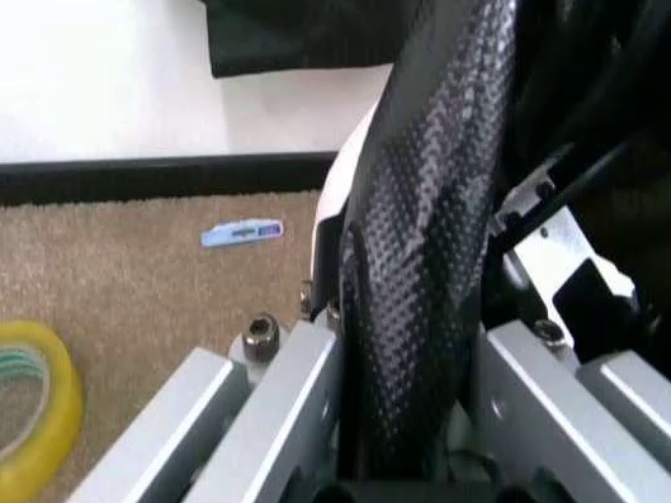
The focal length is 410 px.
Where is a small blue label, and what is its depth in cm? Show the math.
Pixel: (242, 235)
Opposite edges: (201, 236), (282, 227)
Size in the image = √((282 - 201)² + (236 - 227)²) = 81 px
Physical size ≈ 10.8 cm
Distance = focal length · physical size / size in the image = 410 · 10.8 / 81 = 54.7 cm
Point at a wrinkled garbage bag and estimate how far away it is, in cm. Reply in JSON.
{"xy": [431, 242], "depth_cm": 7.7}
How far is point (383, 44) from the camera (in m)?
0.427
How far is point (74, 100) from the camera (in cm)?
45.2
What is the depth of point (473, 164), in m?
0.077
